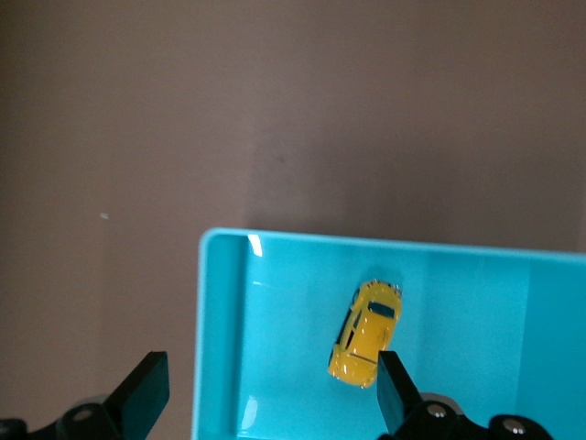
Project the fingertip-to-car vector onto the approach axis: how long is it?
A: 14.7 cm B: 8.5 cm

A

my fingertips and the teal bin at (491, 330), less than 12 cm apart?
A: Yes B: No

B

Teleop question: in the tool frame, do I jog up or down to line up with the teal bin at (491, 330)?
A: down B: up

A

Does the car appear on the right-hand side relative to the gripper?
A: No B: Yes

B

